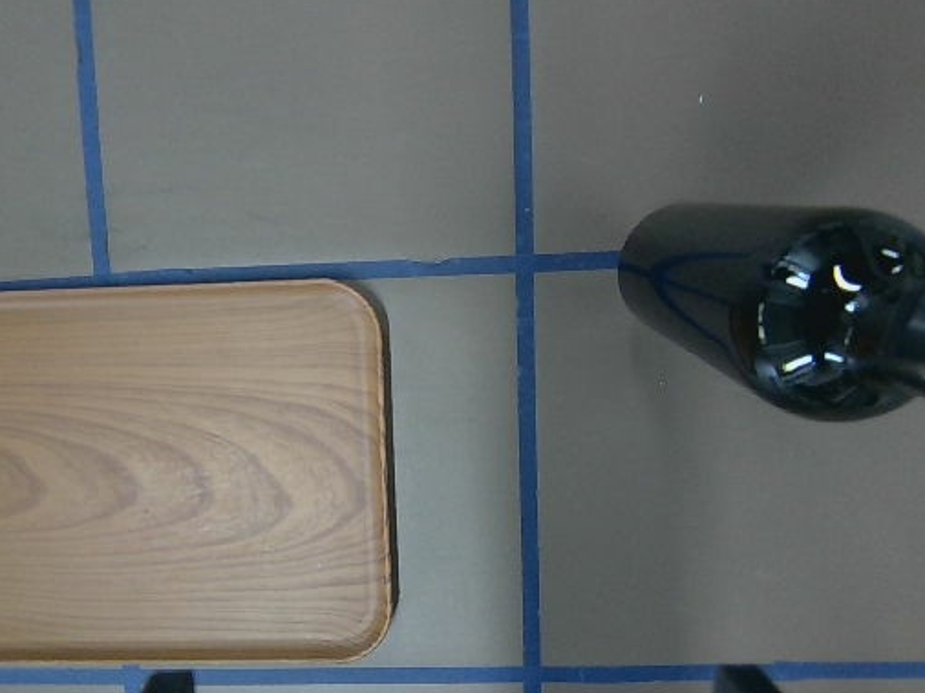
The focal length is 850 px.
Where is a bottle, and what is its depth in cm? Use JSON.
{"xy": [825, 306], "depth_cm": 26.8}
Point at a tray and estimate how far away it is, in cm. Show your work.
Position in the image: (134, 474)
Endpoints: (119, 290), (132, 659)
Apparent span = √((132 − 119)² + (659 − 290)²) = 369 px
Actual span ≈ 22.4 cm
Distance = focal length × actual span / apparent span = 850 × 22.4 / 369 = 51.6 cm
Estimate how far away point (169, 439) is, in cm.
49.9
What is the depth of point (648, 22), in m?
0.457
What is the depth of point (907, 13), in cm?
44.7
